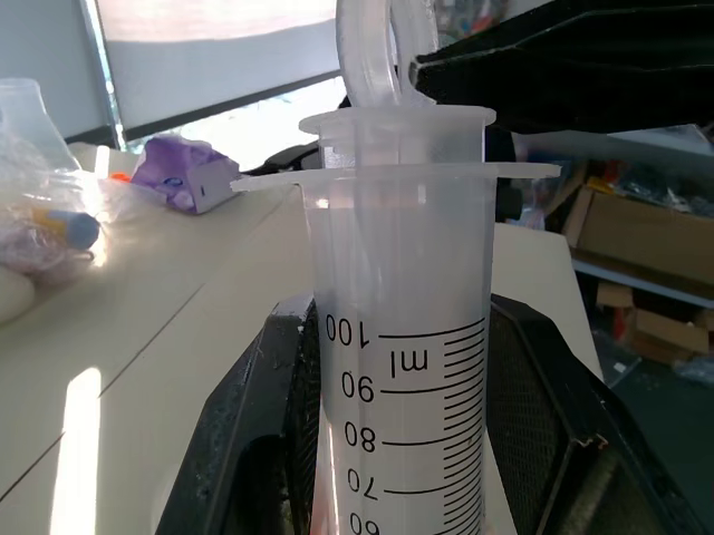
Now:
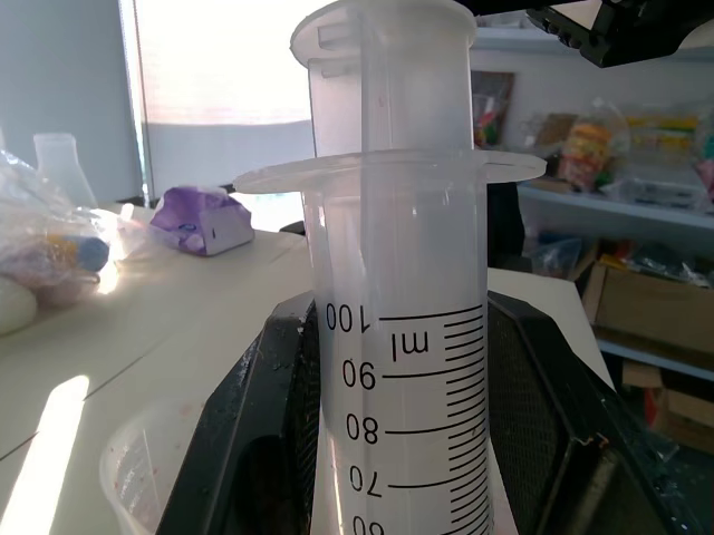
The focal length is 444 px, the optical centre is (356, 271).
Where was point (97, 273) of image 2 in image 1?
[90, 250]
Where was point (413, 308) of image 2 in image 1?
moved
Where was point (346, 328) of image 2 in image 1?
moved
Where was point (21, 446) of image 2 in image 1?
[51, 449]
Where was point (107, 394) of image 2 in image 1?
[120, 388]
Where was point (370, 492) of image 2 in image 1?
moved
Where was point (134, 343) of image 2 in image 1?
[138, 327]
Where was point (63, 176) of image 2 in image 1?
[31, 131]
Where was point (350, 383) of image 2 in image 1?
moved
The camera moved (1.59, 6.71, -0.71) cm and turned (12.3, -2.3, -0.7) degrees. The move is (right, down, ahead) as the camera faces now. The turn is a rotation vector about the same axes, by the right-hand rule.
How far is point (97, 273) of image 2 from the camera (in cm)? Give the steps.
Same point in image 1: (90, 250)
Lens distortion: small
With the camera's turn undone = (90, 250) rotated by (-12.3, 2.3, 0.7) degrees = (110, 342)
Shift in y = 342 - 273 = 69 px
Pixels from centre = 342 - 271 = 71 px
Depth = (focal length * move down - pixels from centre * move ahead) / shift = (444 * 6.71 - 71 * (-0.71)) / 69 = (2979.24 - (-50.41)) / 69 = 3029.65 / 69 = 43.9 cm
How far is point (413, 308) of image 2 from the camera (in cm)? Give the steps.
Same point in image 1: it moved, so can't triangulate
Depth by eye: about 7.8 cm
